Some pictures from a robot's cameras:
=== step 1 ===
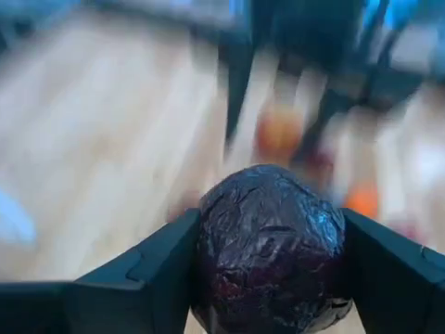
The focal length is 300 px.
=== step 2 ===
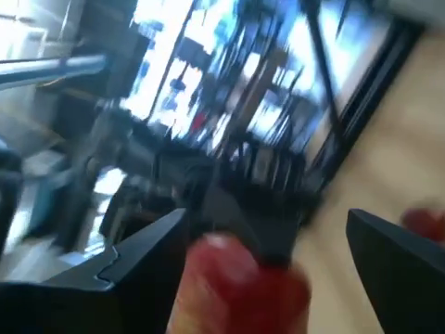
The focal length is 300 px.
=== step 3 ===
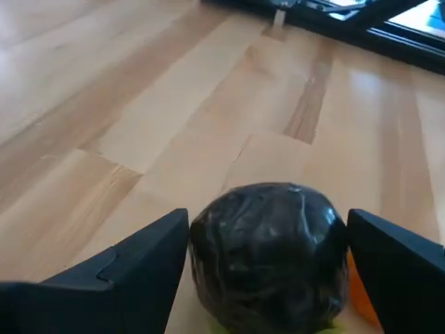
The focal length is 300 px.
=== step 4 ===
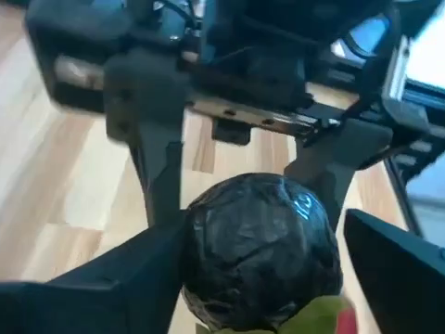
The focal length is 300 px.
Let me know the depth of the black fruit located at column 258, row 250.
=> 90mm
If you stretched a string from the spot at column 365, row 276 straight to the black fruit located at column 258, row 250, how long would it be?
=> 34mm
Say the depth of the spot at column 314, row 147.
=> 154mm
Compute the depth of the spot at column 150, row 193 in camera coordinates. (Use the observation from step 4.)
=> 120mm
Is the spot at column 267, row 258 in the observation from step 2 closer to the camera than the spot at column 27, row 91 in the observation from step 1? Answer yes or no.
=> Yes
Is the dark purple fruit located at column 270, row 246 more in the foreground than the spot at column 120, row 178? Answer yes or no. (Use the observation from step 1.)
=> Yes
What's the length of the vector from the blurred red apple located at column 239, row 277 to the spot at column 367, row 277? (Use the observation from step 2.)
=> 46mm
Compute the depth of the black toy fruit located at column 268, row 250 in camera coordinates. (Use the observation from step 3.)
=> 89mm
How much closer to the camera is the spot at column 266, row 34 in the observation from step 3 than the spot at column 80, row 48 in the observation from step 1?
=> 219mm
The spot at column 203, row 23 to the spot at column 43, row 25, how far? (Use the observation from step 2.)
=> 1498mm
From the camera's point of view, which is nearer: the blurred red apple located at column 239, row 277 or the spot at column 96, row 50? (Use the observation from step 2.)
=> The blurred red apple located at column 239, row 277
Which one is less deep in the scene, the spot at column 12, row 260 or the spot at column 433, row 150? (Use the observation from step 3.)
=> The spot at column 12, row 260
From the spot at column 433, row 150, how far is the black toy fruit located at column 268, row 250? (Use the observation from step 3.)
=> 220mm
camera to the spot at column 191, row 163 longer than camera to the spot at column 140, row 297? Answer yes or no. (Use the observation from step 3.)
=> Yes
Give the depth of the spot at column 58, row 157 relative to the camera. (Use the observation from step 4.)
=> 299mm
